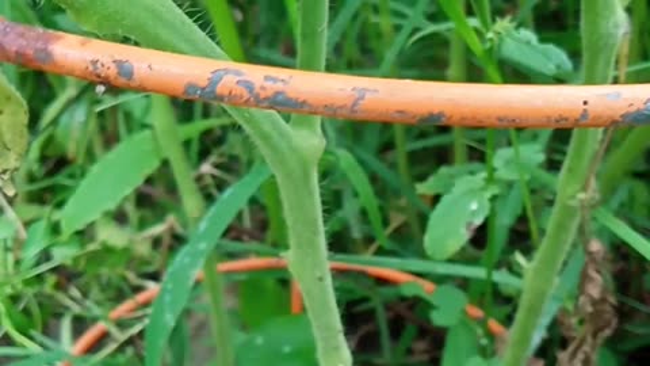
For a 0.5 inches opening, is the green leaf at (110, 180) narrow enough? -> Nope.
